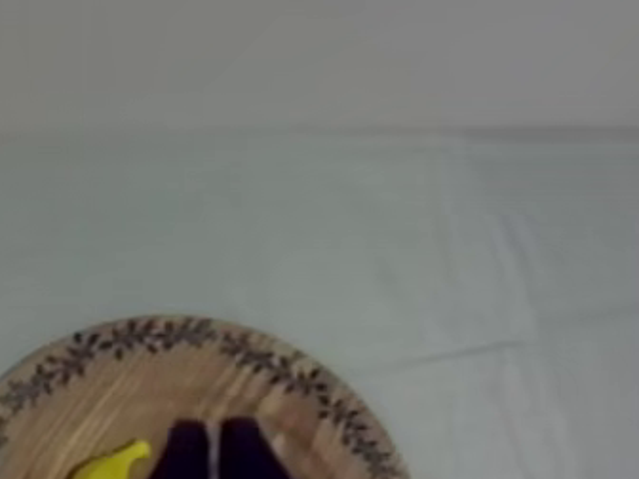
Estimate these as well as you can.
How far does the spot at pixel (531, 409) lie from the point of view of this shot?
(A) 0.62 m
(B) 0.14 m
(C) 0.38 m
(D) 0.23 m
(A) 0.62 m
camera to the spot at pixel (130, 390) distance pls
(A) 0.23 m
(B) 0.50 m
(B) 0.50 m
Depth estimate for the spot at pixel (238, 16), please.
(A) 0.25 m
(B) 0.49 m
(B) 0.49 m
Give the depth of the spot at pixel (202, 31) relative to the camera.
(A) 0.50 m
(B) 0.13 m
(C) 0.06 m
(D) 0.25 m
(A) 0.50 m
